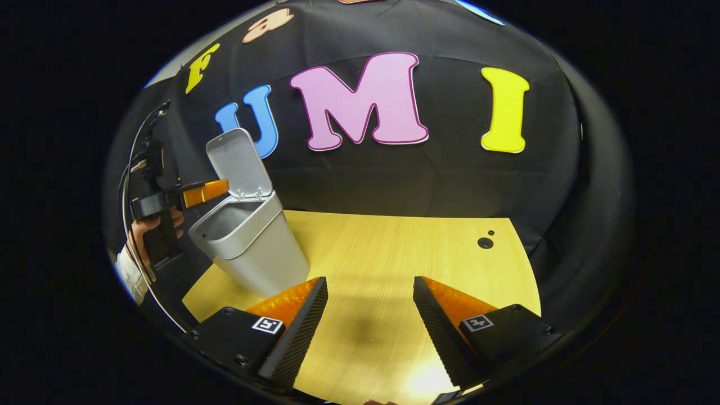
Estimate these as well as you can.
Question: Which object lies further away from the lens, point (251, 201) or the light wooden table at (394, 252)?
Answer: The light wooden table at (394, 252)

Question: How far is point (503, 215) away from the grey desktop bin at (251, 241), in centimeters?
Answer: ~75.0 centimeters

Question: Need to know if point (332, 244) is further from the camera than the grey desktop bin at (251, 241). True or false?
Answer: True

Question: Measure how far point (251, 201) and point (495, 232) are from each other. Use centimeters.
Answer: ~73.3 centimeters

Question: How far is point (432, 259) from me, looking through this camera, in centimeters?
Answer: ~45.7 centimeters

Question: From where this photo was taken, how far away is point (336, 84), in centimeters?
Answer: ~34.7 centimeters

